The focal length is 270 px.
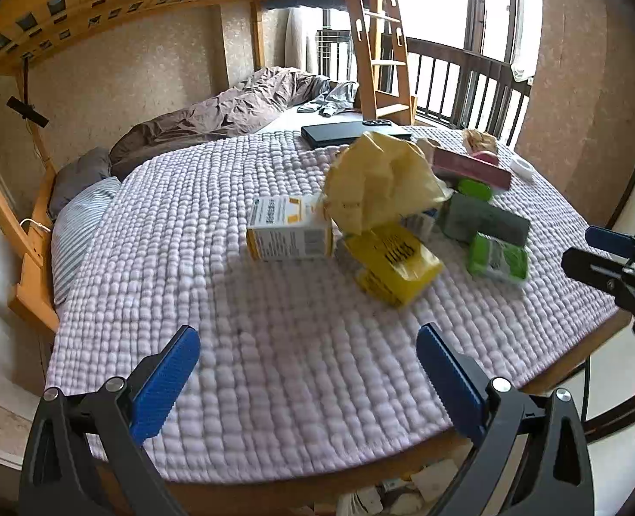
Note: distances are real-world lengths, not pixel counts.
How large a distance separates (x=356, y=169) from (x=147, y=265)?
0.169 m

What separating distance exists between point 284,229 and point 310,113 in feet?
5.633

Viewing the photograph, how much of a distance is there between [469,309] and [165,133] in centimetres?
169.7

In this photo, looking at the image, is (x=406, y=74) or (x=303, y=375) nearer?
(x=303, y=375)

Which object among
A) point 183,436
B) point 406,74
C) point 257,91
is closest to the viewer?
point 183,436

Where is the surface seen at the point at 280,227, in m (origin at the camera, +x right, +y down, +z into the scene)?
(-0.023, -0.019, 0.163)

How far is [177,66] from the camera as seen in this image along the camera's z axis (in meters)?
1.566

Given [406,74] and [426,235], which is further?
[406,74]

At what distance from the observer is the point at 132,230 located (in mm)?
207

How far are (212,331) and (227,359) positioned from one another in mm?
21

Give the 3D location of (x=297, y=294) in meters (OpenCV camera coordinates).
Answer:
(-0.013, 0.023, 0.165)

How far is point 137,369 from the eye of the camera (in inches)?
2.74

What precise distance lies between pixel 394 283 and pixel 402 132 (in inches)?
10.57

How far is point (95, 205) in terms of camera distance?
72.1 cm

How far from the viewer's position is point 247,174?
0.264 metres

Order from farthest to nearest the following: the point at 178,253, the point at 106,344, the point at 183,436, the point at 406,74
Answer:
the point at 406,74
the point at 178,253
the point at 106,344
the point at 183,436

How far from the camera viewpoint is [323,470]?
97 millimetres

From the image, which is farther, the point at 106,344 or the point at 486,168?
the point at 486,168

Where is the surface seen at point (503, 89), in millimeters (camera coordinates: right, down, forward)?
(1160, -1032, 1077)

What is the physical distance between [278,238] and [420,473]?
0.542ft

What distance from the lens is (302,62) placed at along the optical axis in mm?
1979

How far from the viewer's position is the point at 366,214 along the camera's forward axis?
0.155 meters

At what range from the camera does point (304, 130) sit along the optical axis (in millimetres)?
322
